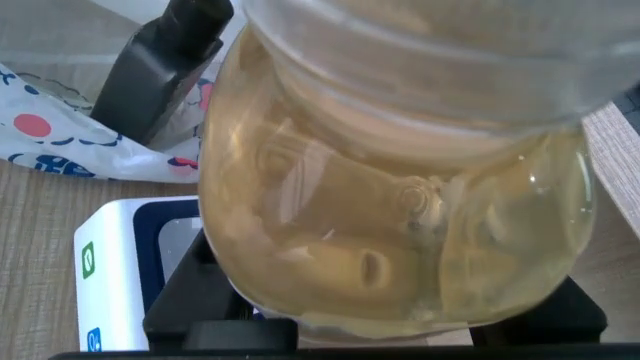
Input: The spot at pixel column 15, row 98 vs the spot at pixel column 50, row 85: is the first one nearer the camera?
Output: yes
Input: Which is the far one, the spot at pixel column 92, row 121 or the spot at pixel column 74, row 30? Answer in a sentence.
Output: Between the spot at pixel column 92, row 121 and the spot at pixel column 74, row 30, the greater distance from the camera belongs to the spot at pixel column 74, row 30.
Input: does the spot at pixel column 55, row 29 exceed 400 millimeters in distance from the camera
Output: no
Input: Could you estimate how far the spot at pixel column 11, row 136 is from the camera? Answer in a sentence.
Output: The spot at pixel column 11, row 136 sits 180 millimeters from the camera.
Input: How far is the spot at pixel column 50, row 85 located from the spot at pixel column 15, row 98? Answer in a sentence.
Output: The vector from the spot at pixel column 50, row 85 to the spot at pixel column 15, row 98 has a length of 61 millimeters.
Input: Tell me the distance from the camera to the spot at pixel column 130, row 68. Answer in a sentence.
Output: The depth of the spot at pixel column 130, row 68 is 196 millimeters.
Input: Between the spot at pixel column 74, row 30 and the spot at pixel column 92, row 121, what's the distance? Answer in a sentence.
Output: A straight line from the spot at pixel column 74, row 30 to the spot at pixel column 92, row 121 would be 122 millimeters long.
